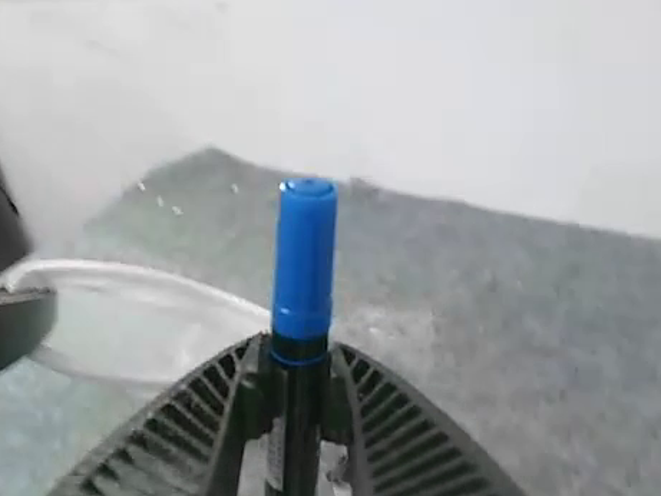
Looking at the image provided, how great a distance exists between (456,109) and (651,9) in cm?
17.7

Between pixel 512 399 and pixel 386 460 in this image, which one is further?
pixel 512 399

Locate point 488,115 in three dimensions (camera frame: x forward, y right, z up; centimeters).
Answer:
(55.4, 13.7, 11.5)

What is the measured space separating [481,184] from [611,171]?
0.390ft

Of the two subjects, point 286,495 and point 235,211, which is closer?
point 286,495

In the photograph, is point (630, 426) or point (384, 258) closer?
point (630, 426)

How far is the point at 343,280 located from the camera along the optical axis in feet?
1.82

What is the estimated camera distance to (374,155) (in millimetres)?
657

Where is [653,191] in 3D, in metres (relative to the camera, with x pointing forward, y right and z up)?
(0.504, 0.253, 0.045)

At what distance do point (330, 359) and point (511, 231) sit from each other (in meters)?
0.47

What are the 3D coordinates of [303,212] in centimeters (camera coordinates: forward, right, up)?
(11.3, -0.5, 0.6)

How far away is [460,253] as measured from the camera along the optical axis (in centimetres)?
55.5

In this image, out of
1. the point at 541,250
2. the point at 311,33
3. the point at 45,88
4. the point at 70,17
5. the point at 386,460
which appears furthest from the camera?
the point at 45,88

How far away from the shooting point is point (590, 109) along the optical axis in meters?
0.50

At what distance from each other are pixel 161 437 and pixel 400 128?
0.55 meters

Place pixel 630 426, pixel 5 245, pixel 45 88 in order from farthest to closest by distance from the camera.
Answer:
pixel 5 245 → pixel 45 88 → pixel 630 426

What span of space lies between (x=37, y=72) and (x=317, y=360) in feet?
3.27

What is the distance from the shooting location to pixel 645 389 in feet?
1.33

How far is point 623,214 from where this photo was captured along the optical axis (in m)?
0.53

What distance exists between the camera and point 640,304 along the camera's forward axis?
18.29 inches

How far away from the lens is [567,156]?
53.2 centimetres

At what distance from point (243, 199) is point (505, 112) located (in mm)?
304

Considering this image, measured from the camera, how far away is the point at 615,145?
1.648 feet
